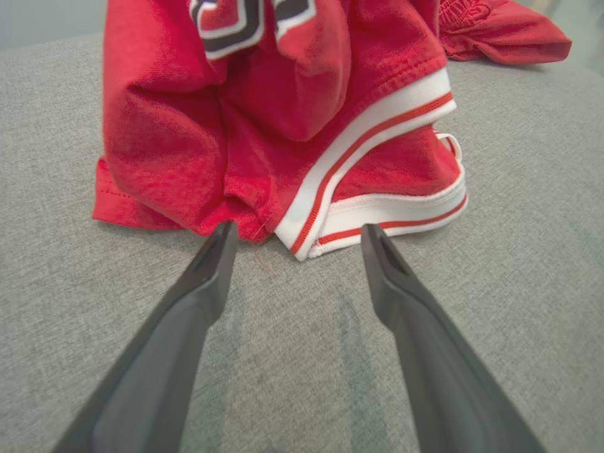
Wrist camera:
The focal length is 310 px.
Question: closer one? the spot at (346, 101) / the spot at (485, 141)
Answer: The closer one is the spot at (346, 101).

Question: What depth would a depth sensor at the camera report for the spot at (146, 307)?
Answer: Depth: 0.115 metres.

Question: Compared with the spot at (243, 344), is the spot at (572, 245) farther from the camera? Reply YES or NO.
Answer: YES

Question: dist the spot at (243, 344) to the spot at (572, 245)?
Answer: Straight line: 0.192 metres.

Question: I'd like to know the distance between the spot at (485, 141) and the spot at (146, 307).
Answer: Somewhere around 0.229 metres.

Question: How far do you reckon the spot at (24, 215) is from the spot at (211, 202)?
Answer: My estimate is 0.089 metres.

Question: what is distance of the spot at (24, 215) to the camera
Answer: Depth: 0.127 metres.

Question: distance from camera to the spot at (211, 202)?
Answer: I'd estimate 0.118 metres.

